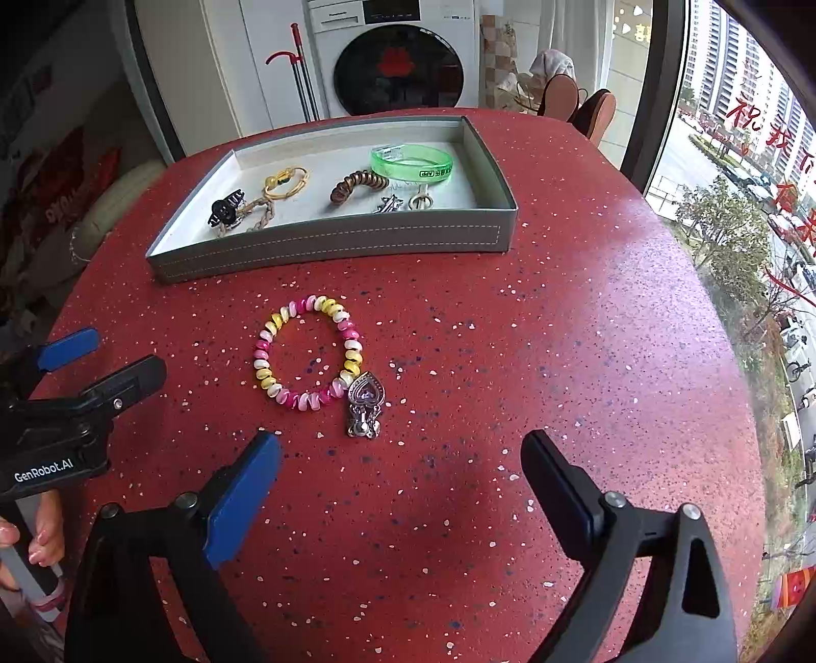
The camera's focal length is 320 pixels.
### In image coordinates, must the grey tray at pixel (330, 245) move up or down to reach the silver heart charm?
Down.

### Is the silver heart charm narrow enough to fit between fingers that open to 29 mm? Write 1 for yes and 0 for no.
1

